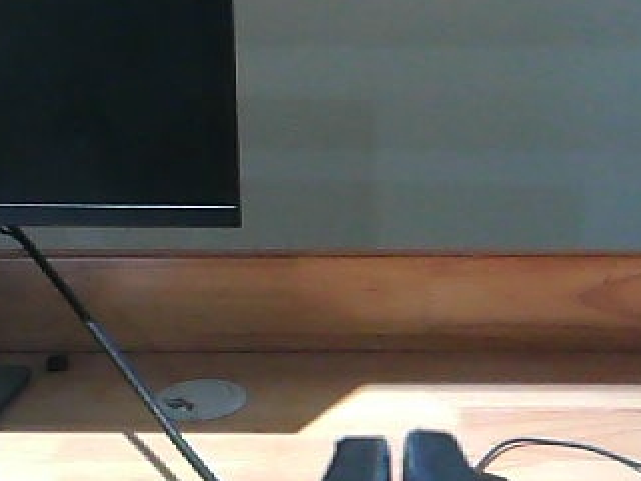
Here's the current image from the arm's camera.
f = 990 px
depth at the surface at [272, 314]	30.4 in
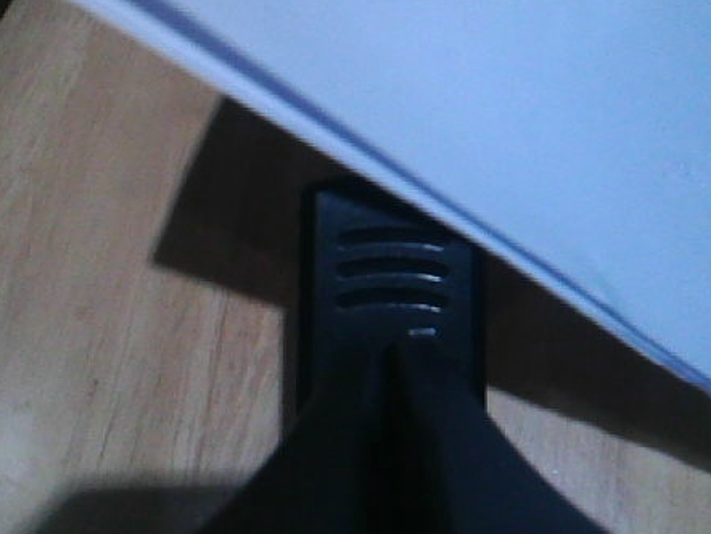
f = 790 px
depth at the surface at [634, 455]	8.2 in
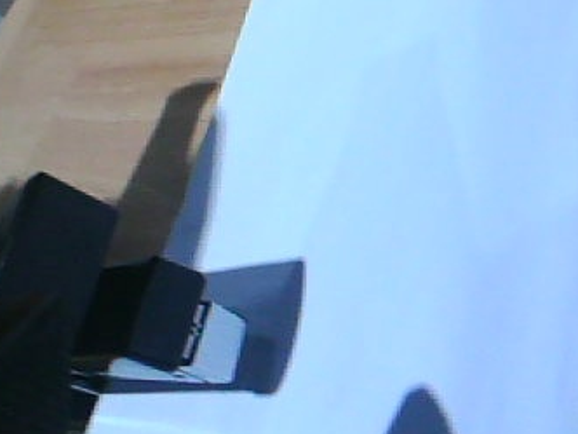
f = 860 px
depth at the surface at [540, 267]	7.6 in
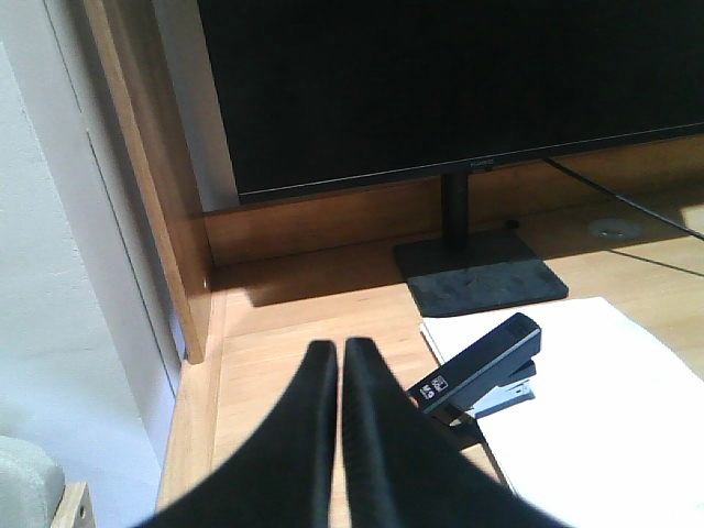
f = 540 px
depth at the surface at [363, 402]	3.5 in
